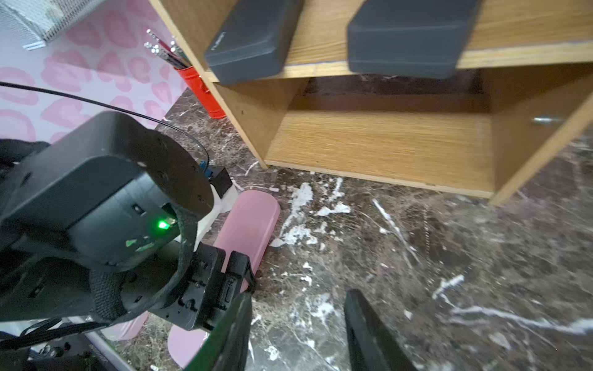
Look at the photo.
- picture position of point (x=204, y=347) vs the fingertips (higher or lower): Lower
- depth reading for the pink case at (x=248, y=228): 30.5 cm
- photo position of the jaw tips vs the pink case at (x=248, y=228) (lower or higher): Lower
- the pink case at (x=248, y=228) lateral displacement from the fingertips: Left by 6.9 cm
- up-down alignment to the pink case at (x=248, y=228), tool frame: Down by 10.0 cm
